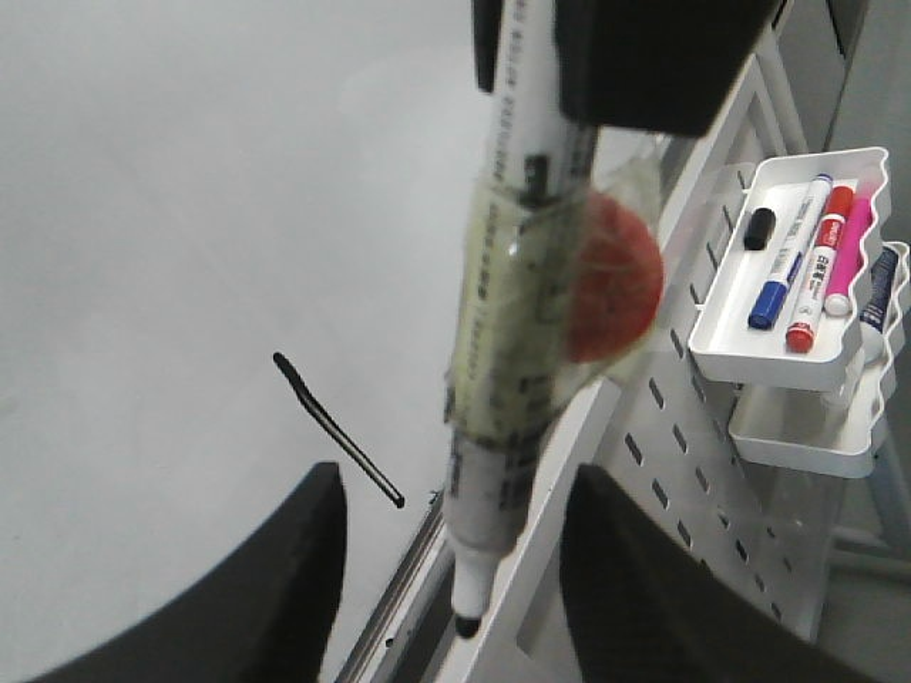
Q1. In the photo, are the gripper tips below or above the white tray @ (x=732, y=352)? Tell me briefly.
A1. In the photo, the gripper tips are below the white tray @ (x=732, y=352).

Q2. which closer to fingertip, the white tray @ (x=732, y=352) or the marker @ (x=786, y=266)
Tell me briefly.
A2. It's the white tray that's closer.

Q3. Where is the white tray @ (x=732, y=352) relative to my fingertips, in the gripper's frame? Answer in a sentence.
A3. Shift 17.2 cm to the right, 10.1 cm down and 29.4 cm forward.

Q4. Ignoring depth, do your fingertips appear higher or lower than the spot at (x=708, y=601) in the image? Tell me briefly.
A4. In the image, the fingertips appear higher than the spot at (x=708, y=601).

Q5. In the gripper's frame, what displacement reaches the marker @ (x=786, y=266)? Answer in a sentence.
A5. You'd move 22.6 cm to the right, 6.5 cm down and 35.4 cm forward.

